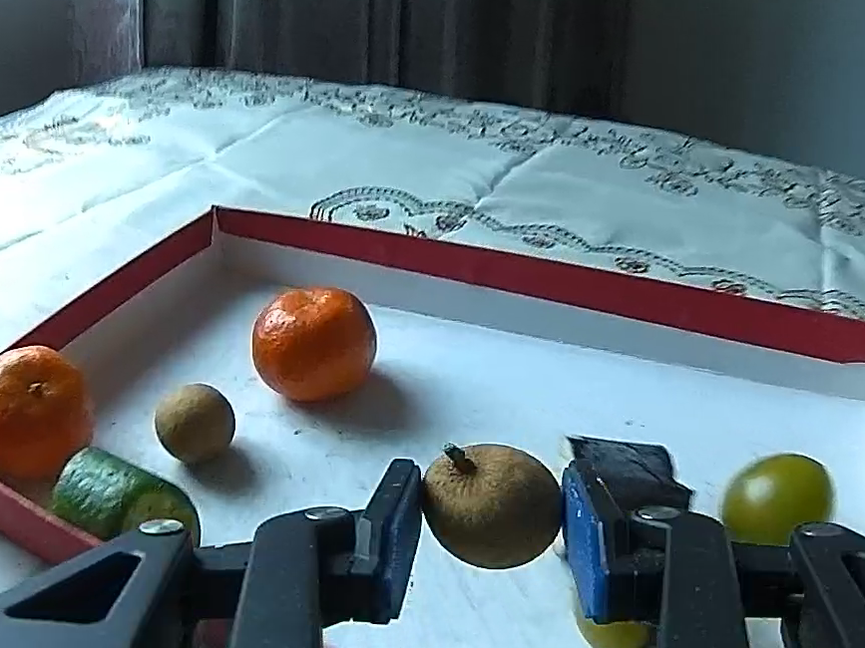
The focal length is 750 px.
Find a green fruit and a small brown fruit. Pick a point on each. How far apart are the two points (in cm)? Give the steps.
Green fruit: at (782, 492), depth ≈ 19.8 cm
Small brown fruit: at (494, 506), depth ≈ 12.5 cm
Gap across the image ≈ 8.5 cm
Depth gap = 19.8 − 12.5 = 7.3 cm
Distance = √(gap across the image² + depth gap²) = √(8.5² + 7.3²) = 11.2 cm
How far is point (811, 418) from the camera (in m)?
0.274
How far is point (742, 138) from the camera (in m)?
1.189
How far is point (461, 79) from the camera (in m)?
1.072
